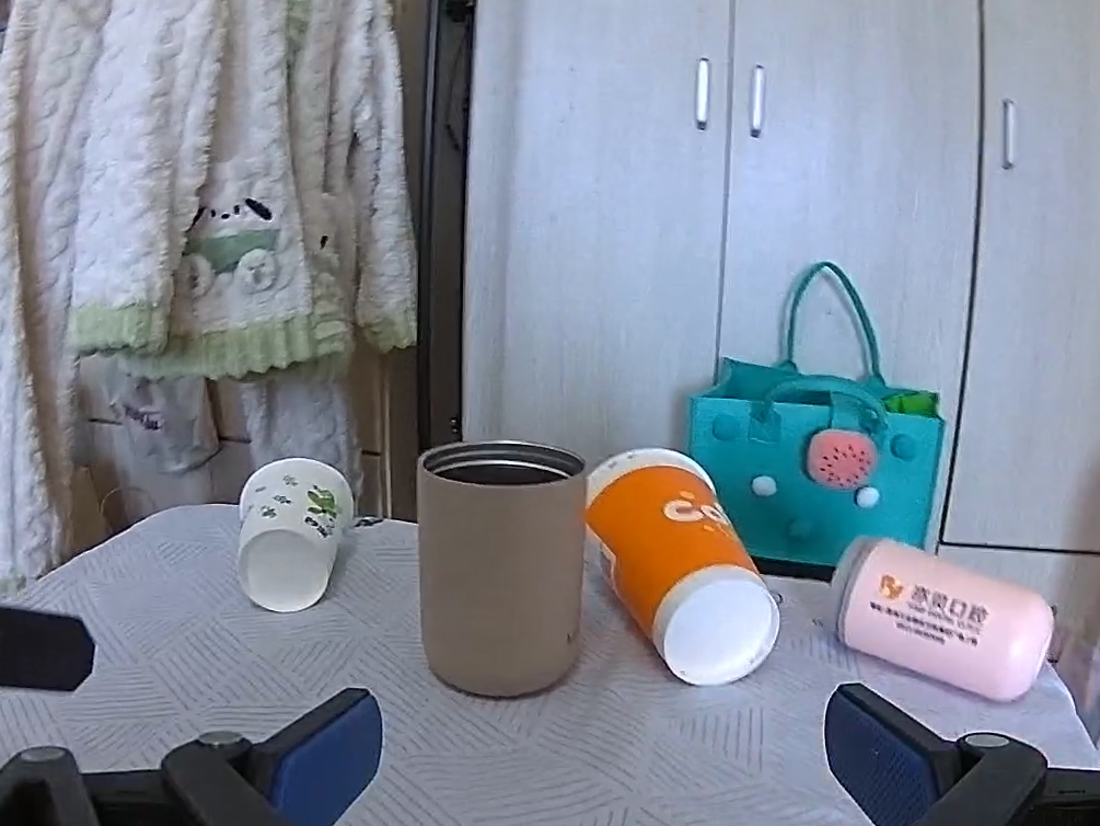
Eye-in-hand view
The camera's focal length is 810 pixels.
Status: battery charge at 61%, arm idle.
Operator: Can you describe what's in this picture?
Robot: Several cups, some upright and some on their sides, are on a patterned cloth-covered table, with a teal bag, pale cupboard doors and fluffy clothing behind them.
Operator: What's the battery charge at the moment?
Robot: 61%
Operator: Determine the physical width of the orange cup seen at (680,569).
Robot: 6.6 centimeters
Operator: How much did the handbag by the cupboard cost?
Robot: I can't tell its price from the photo.
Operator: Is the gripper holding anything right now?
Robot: No, it's empty.
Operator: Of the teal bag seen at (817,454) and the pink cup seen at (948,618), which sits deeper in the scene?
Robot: The teal bag
